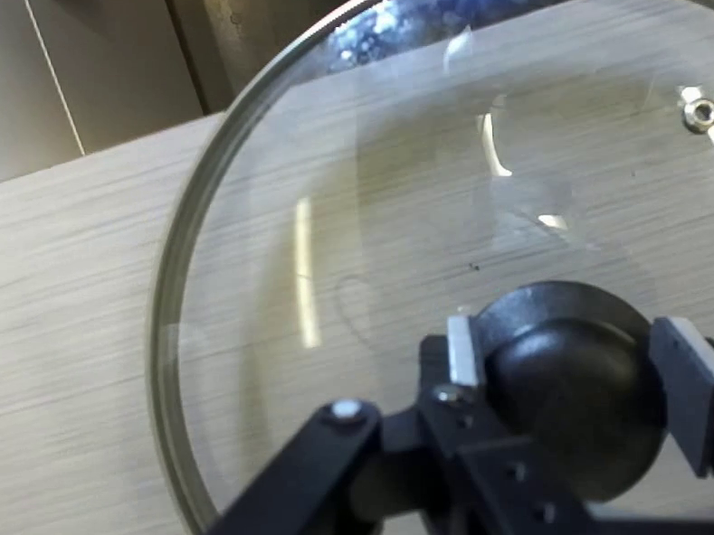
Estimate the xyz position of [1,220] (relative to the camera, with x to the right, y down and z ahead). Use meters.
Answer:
(-0.126, -0.017, 0.258)

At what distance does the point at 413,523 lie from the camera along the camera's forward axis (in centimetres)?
24.4

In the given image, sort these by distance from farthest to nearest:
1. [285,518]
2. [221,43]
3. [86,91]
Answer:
[221,43] → [86,91] → [285,518]

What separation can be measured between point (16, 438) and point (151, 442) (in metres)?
0.052

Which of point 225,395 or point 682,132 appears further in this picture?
point 225,395

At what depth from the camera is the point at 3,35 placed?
669 millimetres

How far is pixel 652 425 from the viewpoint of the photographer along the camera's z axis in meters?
0.144

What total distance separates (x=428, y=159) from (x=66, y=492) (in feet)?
0.614

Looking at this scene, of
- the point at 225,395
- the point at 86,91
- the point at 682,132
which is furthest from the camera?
the point at 86,91

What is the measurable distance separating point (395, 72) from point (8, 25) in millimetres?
598

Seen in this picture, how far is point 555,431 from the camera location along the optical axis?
14.6 centimetres

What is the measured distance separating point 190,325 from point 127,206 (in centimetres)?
5.0

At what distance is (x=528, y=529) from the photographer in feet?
0.271

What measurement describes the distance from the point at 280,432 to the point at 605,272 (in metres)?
0.128

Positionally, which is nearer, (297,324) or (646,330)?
(646,330)

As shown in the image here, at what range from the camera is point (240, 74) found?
1.252 m

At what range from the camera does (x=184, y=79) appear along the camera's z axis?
1102 millimetres

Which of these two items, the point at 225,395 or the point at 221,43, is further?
the point at 221,43

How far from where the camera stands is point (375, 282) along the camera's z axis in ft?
0.750

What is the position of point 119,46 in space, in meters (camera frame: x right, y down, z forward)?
(-0.299, -0.282, 0.907)

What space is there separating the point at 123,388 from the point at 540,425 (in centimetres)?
17.0

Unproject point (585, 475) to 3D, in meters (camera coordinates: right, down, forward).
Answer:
(0.052, 0.048, 0.145)

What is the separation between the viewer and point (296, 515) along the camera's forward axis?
94mm
